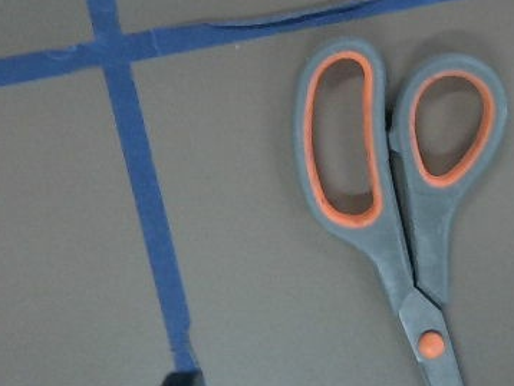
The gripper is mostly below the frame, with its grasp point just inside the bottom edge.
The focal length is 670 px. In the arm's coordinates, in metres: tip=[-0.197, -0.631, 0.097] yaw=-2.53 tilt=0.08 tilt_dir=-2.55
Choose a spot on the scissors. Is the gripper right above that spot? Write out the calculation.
Scissors: at (394, 244)
Where the gripper would land: (367, 265)
Offset right in the image ≈ 0.009 m
Offset up in the image ≈ 0.008 m
Image right, in the arm's axes = (cos(yaw), sin(yaw)) = (cos(-2.53), sin(-2.53)) = (-0.819, -0.574)
Image up, in the arm's axes = (-sin(yaw), cos(yaw)) = (0.574, -0.819)
Move = offset right × image right + offset up × image up = 0.009 × (-0.819, -0.574) + 0.008 × (0.574, -0.819) = (-0.003, -0.012) m
Target = tip + move = (-0.197, -0.631) + (-0.003, -0.012) = (-0.200, -0.643) m
Length of the move = √((-0.003)² + (-0.012)²) = 0.012 m
Lined up (within 0.02 m)? 0.012 < 0.02, so yes
